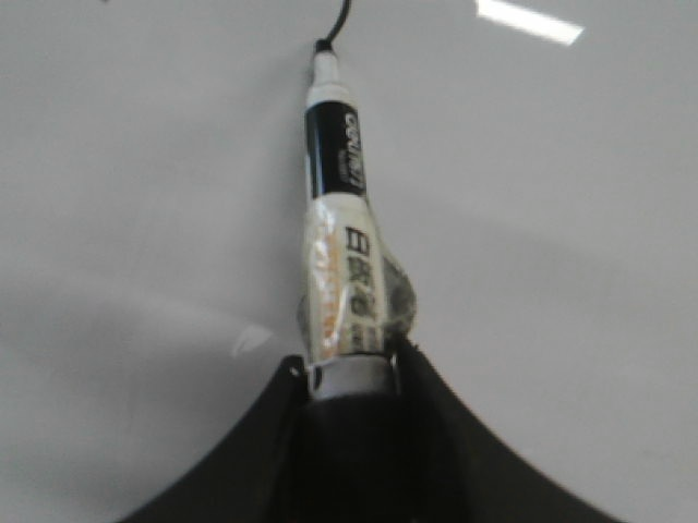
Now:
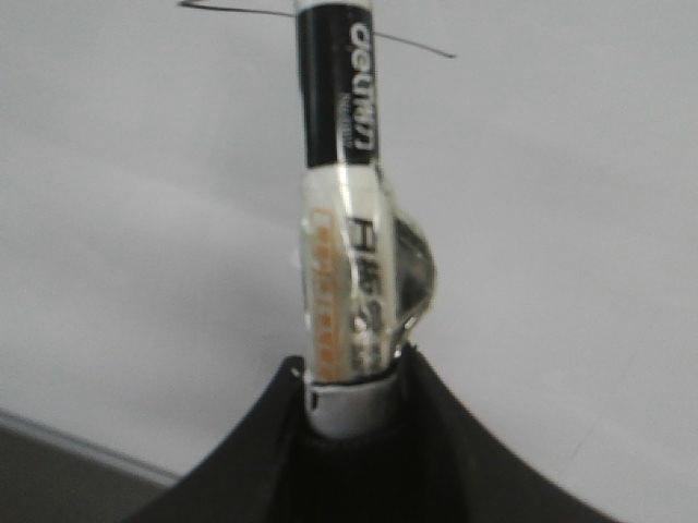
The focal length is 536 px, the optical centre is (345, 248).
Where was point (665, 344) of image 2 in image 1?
[581, 476]
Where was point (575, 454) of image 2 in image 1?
out of view
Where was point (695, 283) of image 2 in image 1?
[603, 416]
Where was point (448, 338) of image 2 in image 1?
hidden
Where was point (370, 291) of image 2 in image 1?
moved
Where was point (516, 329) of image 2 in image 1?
hidden
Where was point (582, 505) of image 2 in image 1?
on the gripper
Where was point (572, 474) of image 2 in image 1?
out of view
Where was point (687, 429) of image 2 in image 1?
out of view
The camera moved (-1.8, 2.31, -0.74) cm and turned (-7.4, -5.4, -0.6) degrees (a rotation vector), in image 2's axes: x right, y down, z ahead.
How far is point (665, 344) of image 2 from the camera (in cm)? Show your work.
In image 1: (581, 476)
Lens distortion: small
Corrected for the turn = (581, 476) rotated by (7.4, 5.4, 0.6) degrees = (629, 409)
Parallax in y = 409 - 344 = 65 px
Pixels from centre = 409 - 248 = 161 px
Depth = (focal length * move down - pixels from centre * move ahead) / parallax = (536 * 2.31 - 161 * (-0.74)) / 65 = (1238.16 - (-119.14)) / 65 = 1357.3 / 65 = 20.9 cm
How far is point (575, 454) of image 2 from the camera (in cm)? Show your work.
In image 1: out of view, so can't triangulate
Depth: about 25.7 cm
